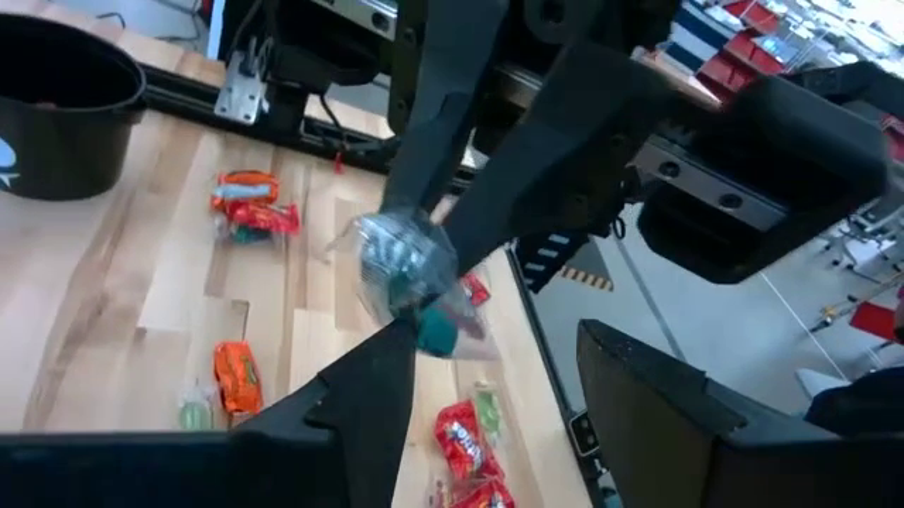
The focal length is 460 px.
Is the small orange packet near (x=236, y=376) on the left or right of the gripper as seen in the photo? left
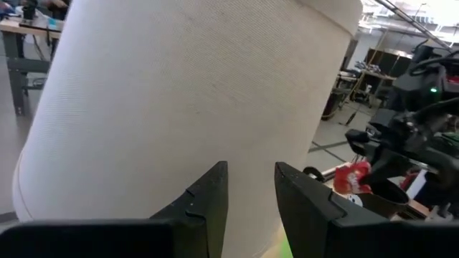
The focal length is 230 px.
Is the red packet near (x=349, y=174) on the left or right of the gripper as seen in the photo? right
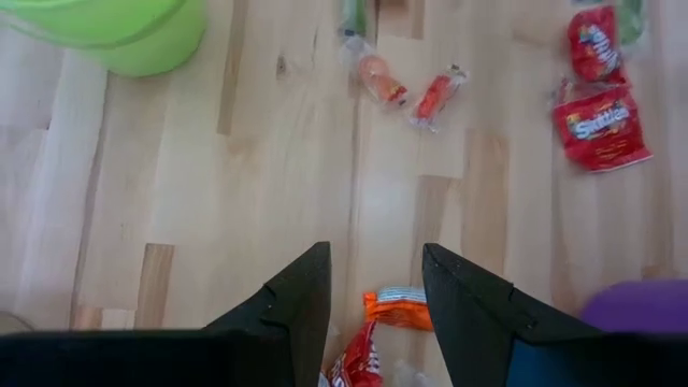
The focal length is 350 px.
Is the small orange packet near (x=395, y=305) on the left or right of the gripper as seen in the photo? right
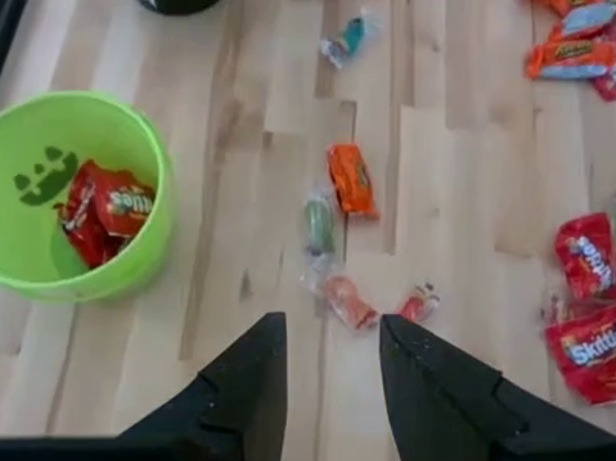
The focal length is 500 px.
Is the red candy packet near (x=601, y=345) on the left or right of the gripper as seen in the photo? right
